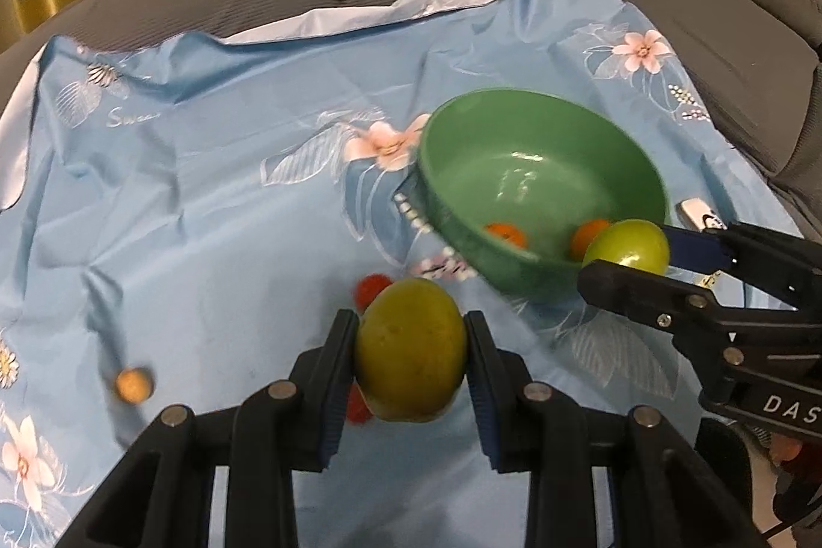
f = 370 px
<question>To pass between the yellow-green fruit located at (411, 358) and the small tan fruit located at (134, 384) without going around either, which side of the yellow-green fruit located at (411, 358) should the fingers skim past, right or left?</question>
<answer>left</answer>
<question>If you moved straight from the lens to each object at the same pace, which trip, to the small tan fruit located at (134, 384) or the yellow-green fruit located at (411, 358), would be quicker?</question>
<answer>the yellow-green fruit</answer>
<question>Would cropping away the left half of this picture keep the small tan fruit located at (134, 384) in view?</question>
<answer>no</answer>
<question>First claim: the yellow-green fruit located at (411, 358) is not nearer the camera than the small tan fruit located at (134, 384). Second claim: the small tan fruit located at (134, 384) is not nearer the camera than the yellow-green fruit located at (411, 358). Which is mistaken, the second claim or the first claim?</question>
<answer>the first claim</answer>
